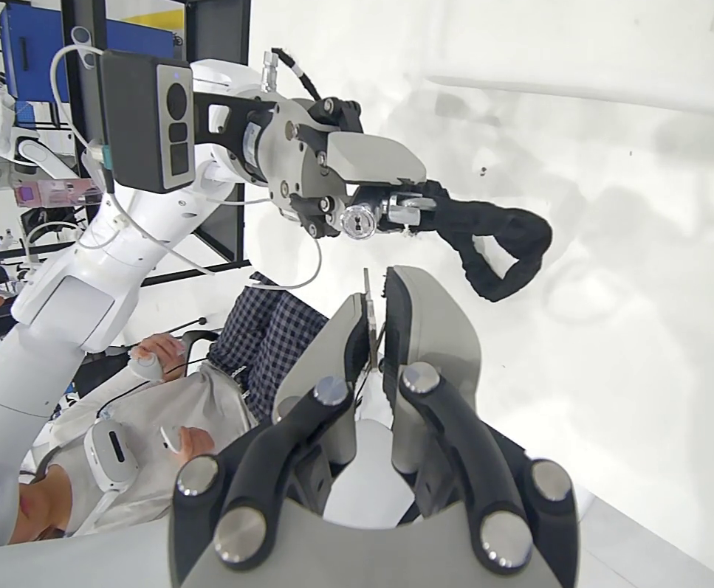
The spot at (15, 221) vs the spot at (402, 206): is the first one farther from the camera? (yes/no) Yes
What is the direct line distance between the spot at (354, 7) and the spot at (670, 93) (mm)? Spell it out. Three hundred seventy-two millimetres
Camera-to-spot at (416, 127) range (mm)? Spell it out. Four hundred eleven millimetres
